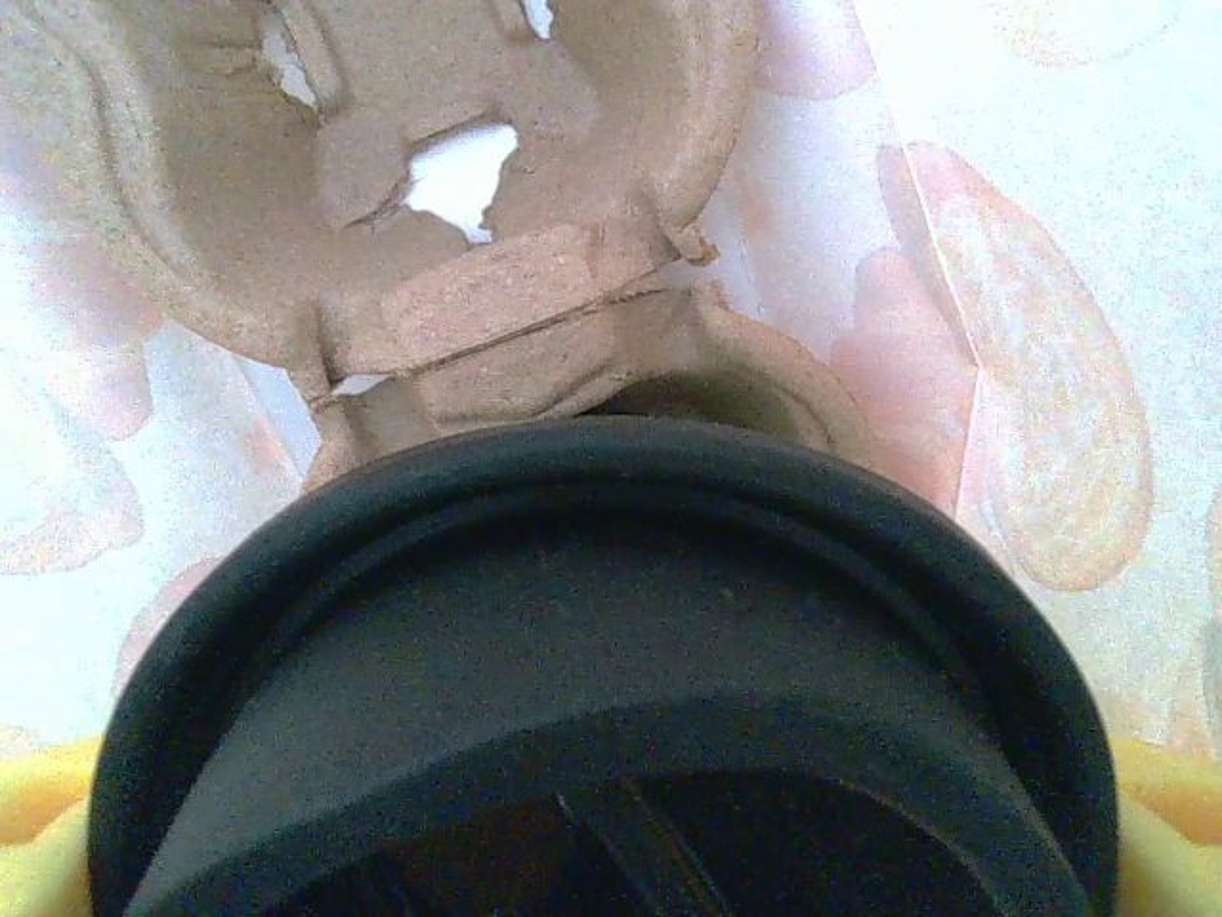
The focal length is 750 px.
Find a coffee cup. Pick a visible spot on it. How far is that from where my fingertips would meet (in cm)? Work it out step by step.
Where the fingertips would meet: at (621, 733), depth ≈ 9.3 cm
Coffee cup: at (611, 631), depth ≈ 5.6 cm
Forward = object depth − fingertip depth = 5.6 − 9.3 = -3.7 cm
Right of the fingertips ≈ -0.1 cm
Down from the fingertips ≈ -2.2 cm
Total distance = √(forward² + right² + down²) = √((-3.7)² + (-0.1)² + (-2.2)²) = 4.3 cm
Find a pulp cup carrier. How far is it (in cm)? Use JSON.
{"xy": [478, 191], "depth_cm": 14.6}
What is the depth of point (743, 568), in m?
0.06
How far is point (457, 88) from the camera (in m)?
0.14
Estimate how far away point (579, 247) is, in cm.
12.3
